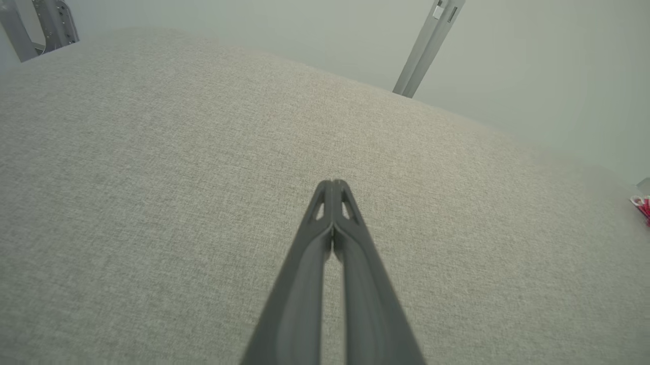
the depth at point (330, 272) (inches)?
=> 6.2 inches
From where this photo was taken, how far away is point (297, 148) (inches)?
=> 8.8 inches
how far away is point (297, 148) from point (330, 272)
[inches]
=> 4.4 inches
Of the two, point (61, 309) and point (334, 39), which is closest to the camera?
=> point (61, 309)
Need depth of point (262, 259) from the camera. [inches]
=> 5.9 inches
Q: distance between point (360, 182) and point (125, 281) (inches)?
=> 6.7 inches
